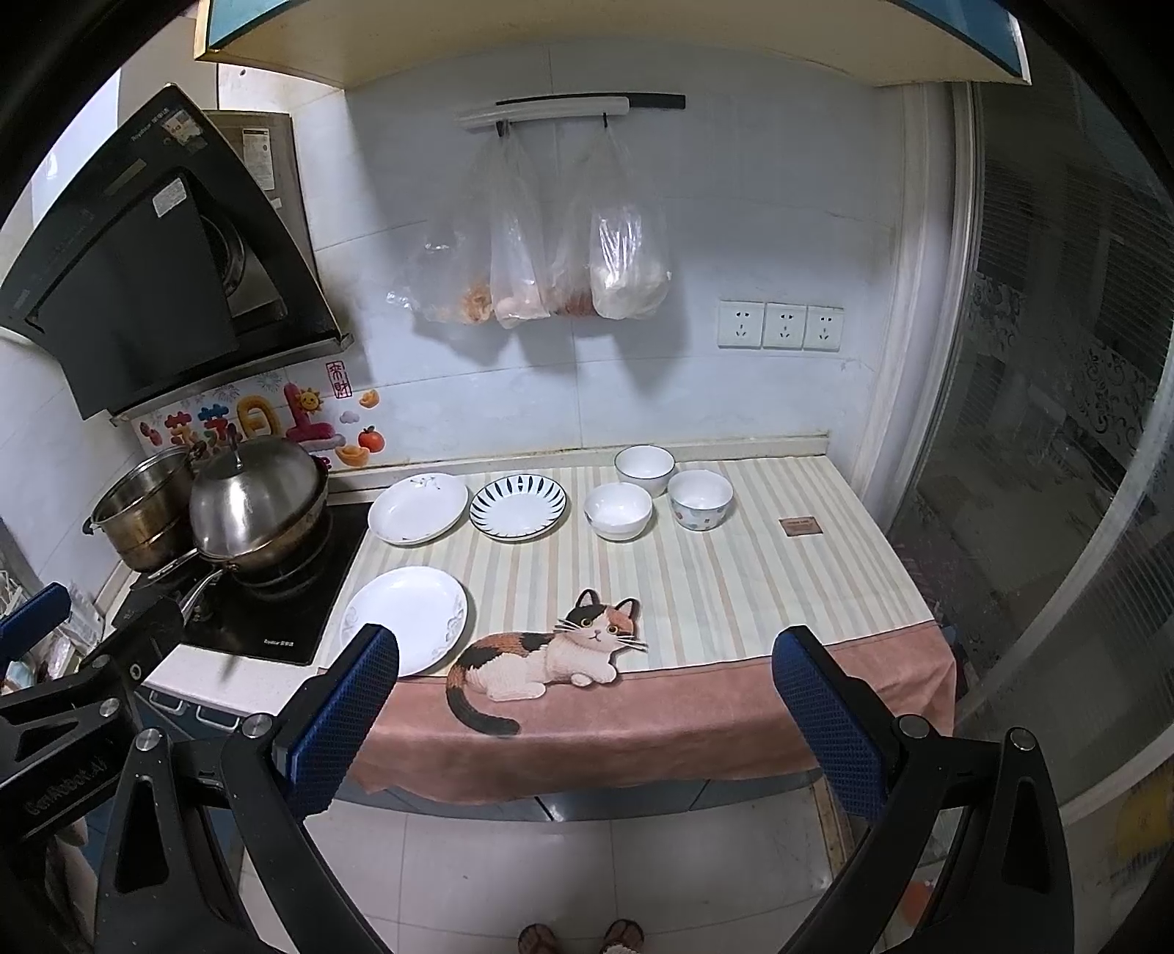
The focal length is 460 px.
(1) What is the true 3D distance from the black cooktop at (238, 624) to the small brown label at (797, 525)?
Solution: About 1036 millimetres, straight-line.
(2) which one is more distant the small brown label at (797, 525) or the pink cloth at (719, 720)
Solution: The small brown label, I'd say.
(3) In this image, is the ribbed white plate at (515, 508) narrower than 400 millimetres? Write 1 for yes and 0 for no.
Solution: 1
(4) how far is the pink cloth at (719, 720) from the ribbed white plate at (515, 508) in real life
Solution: roughly 523 millimetres
